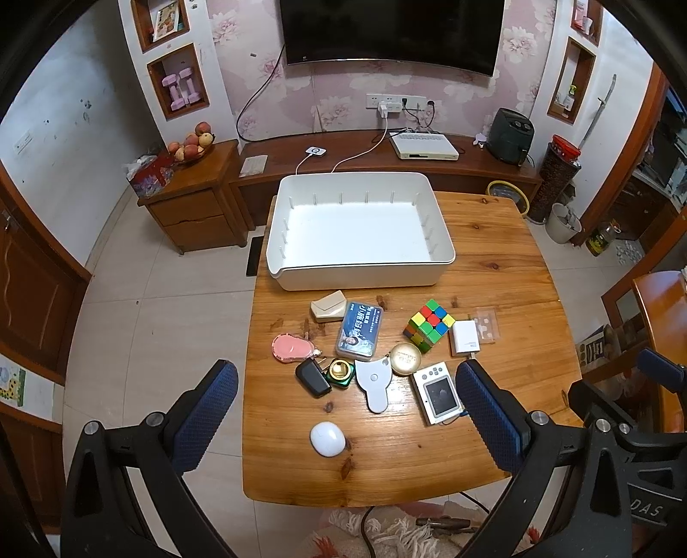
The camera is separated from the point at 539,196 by 1220 millimeters.
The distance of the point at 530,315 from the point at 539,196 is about 1306 millimeters.
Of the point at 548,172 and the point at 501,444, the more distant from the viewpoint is the point at 548,172.
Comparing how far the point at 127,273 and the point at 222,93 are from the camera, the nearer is the point at 222,93.
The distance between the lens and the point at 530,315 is 420 millimeters.
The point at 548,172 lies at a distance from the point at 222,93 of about 1791 millimeters.
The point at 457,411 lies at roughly 326 millimeters from the camera.
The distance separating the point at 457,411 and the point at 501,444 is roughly 312 millimeters.
